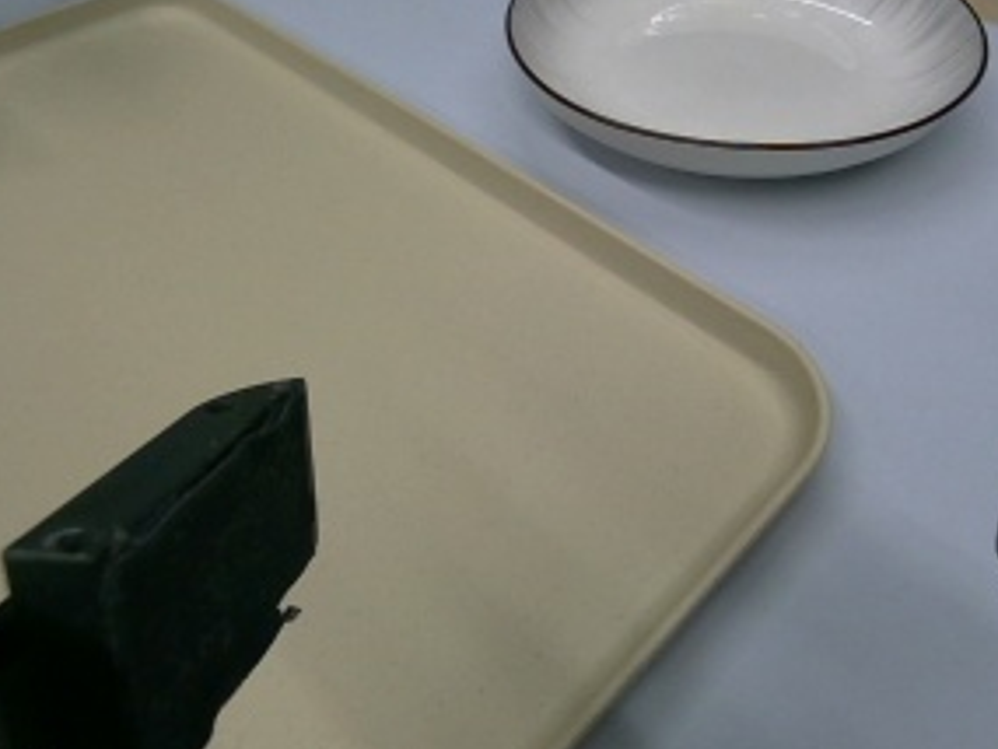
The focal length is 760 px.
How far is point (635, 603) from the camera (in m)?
0.171
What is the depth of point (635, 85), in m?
0.312
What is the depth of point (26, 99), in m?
0.315
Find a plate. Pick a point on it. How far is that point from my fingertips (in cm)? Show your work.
Where the fingertips would meet: pixel (640, 397), depth ≈ 11.2 cm
Plate: pixel (747, 54), depth ≈ 32.4 cm
Forward = object depth − fingertip depth = 32.4 − 11.2 = 21.2 cm
Right of the fingertips ≈ 6.3 cm
Down from the fingertips ≈ -13.4 cm
Straight-line distance = √(forward² + right² + down²) = √(21.2² + 6.3² + (-13.4)²) = 25.9 cm
